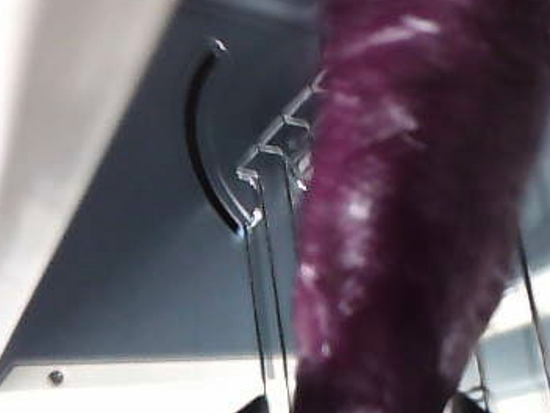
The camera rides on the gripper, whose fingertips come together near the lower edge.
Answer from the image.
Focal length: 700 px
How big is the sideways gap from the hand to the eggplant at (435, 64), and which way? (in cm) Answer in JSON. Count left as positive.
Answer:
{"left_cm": -1.2}
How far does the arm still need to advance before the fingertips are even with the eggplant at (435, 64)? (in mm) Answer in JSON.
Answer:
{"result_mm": 6}
